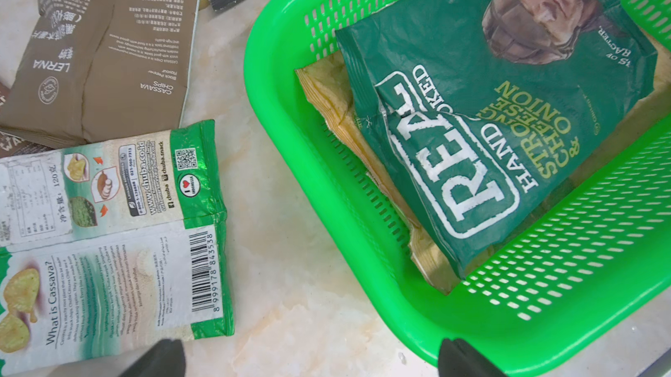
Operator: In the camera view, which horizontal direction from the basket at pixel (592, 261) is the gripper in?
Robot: left
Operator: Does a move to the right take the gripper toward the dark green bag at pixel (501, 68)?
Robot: yep
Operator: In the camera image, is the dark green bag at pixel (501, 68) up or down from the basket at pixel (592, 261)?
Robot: up
